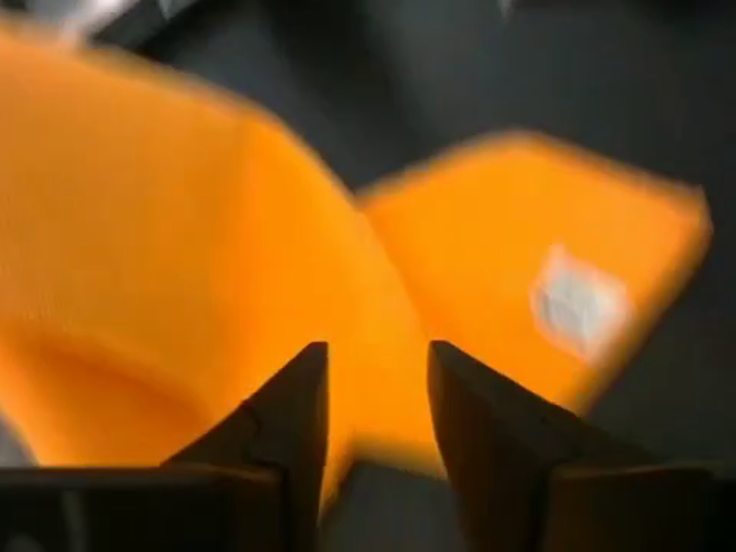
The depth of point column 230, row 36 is 34 cm.
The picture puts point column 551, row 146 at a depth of 20 cm.
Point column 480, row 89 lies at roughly 22 cm from the camera.
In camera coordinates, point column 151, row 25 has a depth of 38 cm.
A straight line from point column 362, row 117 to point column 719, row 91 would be 14 cm long.
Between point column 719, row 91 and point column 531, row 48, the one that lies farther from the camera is point column 531, row 48.
